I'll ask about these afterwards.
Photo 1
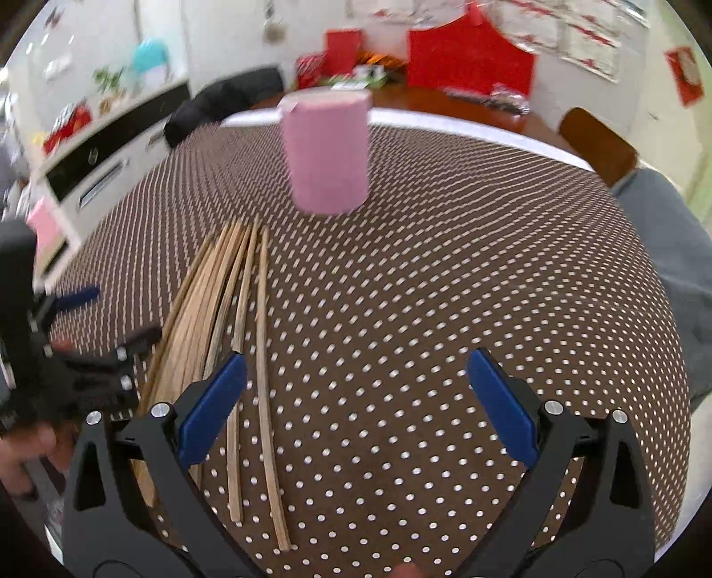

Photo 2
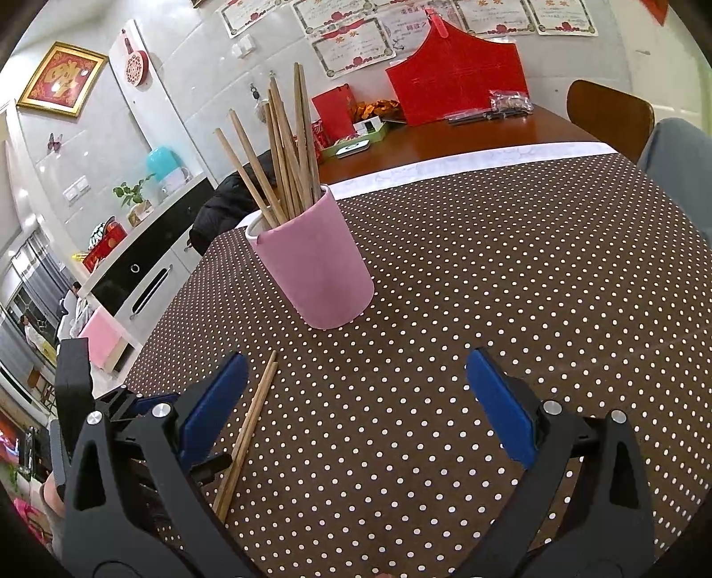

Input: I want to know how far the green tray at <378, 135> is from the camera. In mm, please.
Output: 721
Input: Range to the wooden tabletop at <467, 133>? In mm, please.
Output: 531
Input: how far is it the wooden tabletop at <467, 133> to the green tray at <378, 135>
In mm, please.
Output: 282
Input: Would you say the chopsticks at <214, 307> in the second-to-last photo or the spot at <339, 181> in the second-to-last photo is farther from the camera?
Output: spot at <339, 181> in the second-to-last photo
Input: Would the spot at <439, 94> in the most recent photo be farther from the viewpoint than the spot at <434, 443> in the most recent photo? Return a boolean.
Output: True
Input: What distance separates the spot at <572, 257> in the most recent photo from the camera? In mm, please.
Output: 188
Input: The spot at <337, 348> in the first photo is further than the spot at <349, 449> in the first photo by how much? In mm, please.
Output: 44
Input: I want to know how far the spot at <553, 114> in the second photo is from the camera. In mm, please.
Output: 470
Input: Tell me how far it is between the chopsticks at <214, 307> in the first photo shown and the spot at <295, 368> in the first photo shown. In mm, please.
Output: 81
